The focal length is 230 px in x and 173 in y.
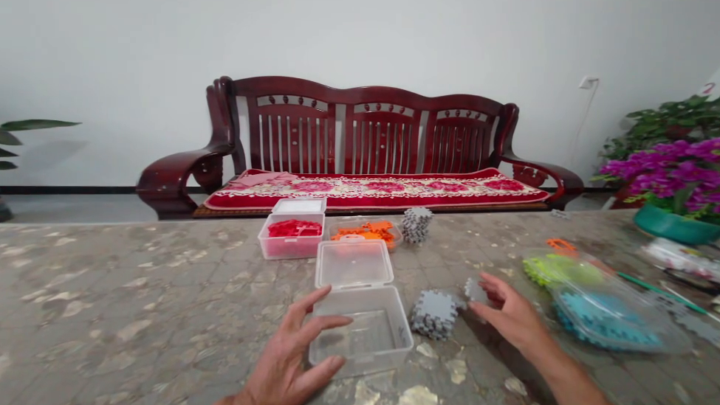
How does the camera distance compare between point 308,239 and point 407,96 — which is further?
point 407,96

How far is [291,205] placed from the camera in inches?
23.77

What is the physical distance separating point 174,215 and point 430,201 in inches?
39.10

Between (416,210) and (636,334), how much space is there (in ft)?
1.42

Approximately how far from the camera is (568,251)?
1.831ft

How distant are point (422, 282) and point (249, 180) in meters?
1.05

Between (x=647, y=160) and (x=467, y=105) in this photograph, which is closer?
(x=647, y=160)

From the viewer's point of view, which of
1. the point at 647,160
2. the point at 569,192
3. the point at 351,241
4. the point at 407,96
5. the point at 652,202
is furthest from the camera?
the point at 407,96

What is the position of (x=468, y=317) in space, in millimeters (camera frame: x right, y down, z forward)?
(183, 252, 402)

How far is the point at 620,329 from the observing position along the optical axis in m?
0.35

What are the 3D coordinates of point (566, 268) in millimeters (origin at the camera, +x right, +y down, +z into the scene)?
(413, 176, 447)

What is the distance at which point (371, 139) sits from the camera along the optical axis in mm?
1318

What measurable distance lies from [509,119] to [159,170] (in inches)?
68.46

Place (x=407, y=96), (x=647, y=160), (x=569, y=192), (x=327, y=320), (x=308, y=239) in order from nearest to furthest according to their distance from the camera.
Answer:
(x=327, y=320) < (x=308, y=239) < (x=647, y=160) < (x=569, y=192) < (x=407, y=96)

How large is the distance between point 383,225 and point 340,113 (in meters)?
1.01

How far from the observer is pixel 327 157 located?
1.35m

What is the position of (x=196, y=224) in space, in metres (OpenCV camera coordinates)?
(-0.405, 0.067, 0.645)

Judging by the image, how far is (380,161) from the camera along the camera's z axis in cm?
138.5

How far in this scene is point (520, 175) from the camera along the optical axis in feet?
4.23

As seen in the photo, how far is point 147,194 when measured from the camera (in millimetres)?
849

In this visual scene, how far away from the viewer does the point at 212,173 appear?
3.634ft

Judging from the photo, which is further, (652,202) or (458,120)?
(458,120)

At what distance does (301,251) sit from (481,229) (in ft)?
1.58
